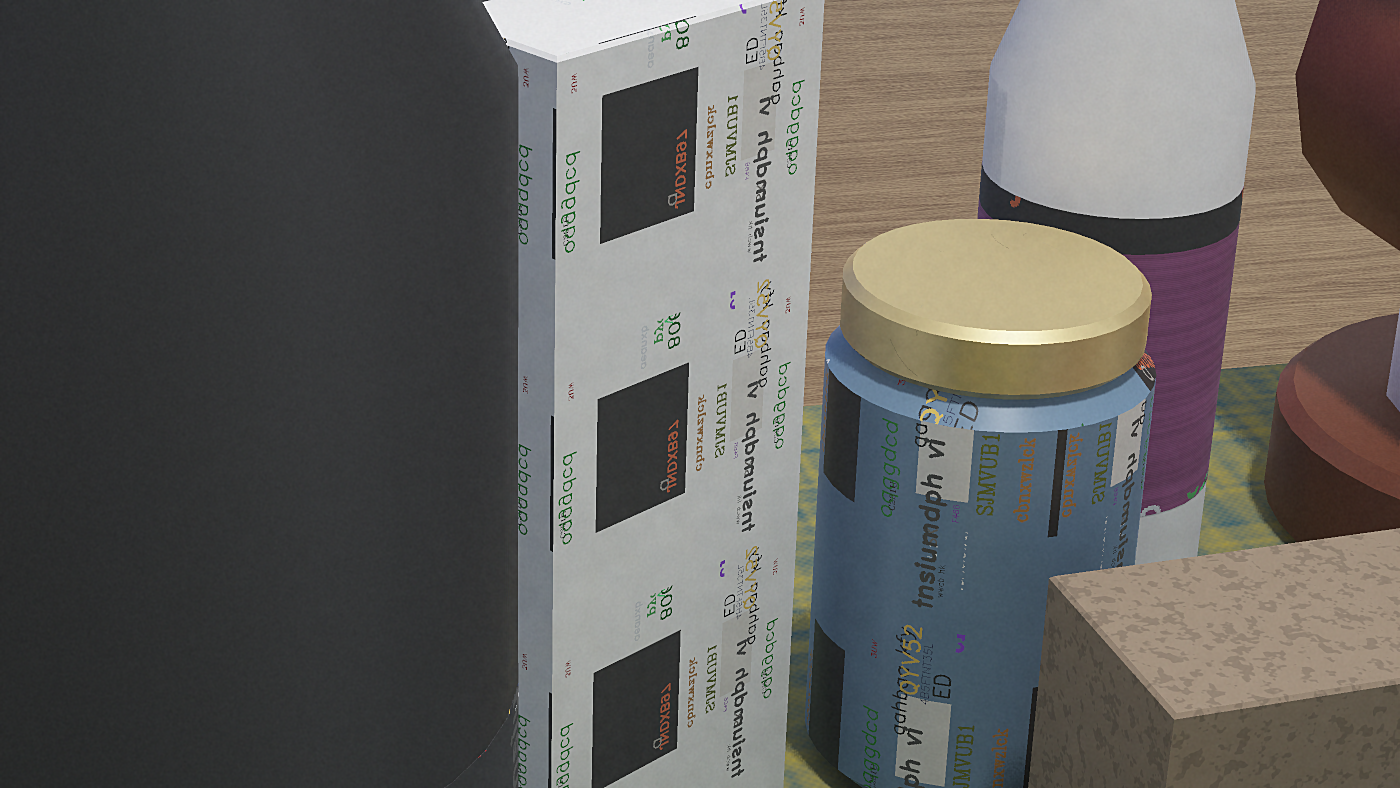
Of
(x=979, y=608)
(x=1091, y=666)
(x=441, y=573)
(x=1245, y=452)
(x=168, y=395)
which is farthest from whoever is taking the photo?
(x=1245, y=452)

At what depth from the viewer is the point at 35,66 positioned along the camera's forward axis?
25.7 centimetres

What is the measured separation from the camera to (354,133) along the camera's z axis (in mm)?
268

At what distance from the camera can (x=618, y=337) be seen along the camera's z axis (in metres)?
0.483

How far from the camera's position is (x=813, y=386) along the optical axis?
270.3 cm

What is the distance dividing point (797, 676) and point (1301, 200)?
270.6cm

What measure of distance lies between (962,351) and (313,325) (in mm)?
274

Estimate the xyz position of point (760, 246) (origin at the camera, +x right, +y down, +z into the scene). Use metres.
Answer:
(0.011, -0.028, 0.505)

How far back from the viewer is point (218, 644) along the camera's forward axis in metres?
0.280

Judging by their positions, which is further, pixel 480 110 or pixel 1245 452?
pixel 1245 452

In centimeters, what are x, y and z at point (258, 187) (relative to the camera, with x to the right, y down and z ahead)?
(-4.3, -2.0, 26.1)

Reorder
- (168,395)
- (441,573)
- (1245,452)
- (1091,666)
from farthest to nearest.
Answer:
1. (1245,452)
2. (1091,666)
3. (441,573)
4. (168,395)

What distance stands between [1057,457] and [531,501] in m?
0.113

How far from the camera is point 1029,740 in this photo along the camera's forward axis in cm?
56.5

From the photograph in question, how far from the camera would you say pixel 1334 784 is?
19.82 inches

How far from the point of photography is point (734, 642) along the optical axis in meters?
0.540

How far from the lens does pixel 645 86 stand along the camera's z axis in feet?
1.532

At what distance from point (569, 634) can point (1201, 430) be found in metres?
0.192

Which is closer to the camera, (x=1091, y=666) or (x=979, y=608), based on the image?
(x=1091, y=666)

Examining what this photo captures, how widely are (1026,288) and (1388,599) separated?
3.75 inches

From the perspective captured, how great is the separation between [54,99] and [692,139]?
0.762 ft

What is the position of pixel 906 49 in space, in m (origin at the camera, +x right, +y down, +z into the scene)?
(0.288, -0.480, 3.710)

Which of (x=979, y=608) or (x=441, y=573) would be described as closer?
(x=441, y=573)
